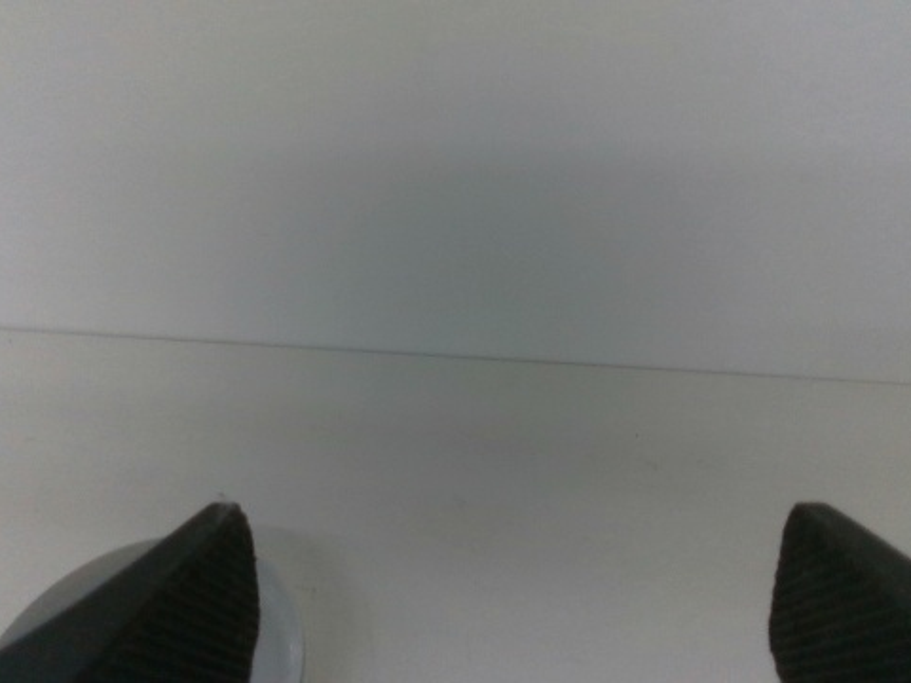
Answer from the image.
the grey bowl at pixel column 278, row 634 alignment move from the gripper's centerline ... Left 11.7 centimetres and down 26.2 centimetres.
